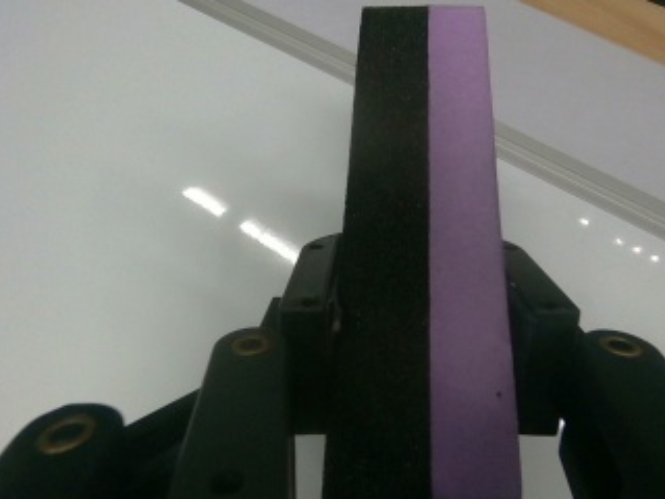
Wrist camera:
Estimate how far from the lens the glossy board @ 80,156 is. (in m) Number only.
0.181
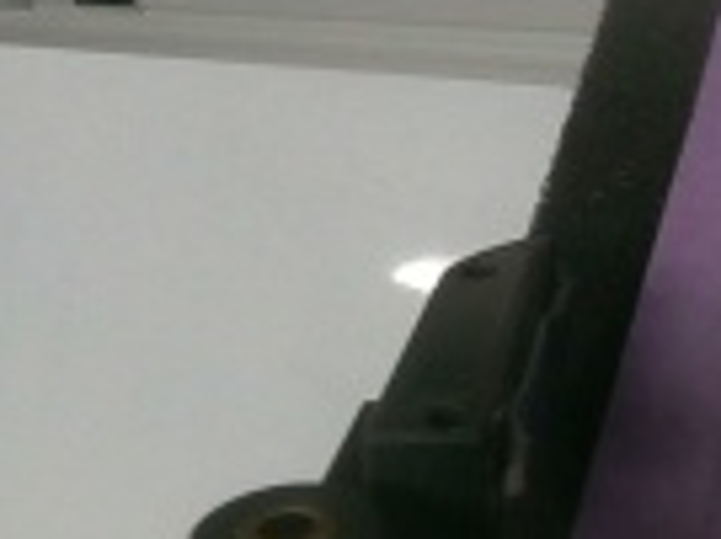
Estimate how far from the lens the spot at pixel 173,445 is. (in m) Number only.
0.198
